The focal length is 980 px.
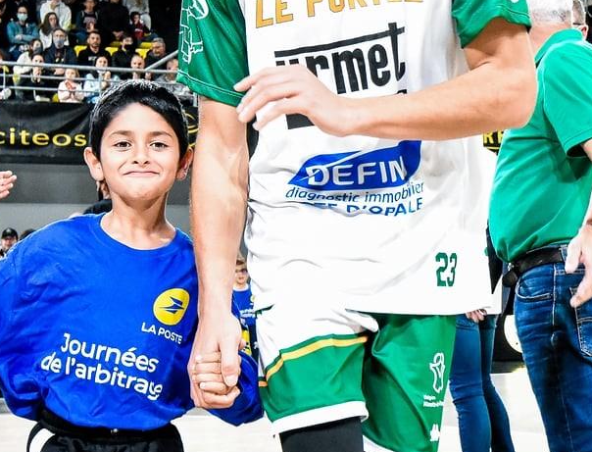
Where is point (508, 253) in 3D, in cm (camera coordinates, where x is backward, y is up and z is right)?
(-270, -8, 59)

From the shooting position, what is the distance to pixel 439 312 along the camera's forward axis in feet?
6.34

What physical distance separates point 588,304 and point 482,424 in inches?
64.0

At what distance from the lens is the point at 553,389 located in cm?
245

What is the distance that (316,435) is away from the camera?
5.91ft

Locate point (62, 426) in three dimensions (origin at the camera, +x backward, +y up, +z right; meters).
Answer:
(-2.13, -0.43, -0.50)

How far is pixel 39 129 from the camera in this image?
42.5 ft

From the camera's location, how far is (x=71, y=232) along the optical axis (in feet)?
7.24

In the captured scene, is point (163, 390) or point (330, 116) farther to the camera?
point (163, 390)

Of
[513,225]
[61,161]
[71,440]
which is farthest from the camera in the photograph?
[61,161]

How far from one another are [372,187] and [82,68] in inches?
454

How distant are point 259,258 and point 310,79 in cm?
47

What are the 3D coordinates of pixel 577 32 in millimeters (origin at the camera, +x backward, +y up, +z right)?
(-2731, 545, 796)

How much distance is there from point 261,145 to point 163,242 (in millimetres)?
433

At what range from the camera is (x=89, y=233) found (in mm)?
2221

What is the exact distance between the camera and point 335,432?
1801 millimetres

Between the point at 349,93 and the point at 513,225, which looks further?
the point at 513,225

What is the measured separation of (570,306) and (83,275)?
46.7 inches

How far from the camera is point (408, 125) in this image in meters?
1.72

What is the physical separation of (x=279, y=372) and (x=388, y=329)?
23 centimetres

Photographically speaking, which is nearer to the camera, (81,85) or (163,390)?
(163,390)

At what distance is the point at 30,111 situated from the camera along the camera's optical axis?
509 inches

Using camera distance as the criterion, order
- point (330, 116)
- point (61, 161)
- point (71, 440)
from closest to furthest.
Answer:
point (330, 116)
point (71, 440)
point (61, 161)
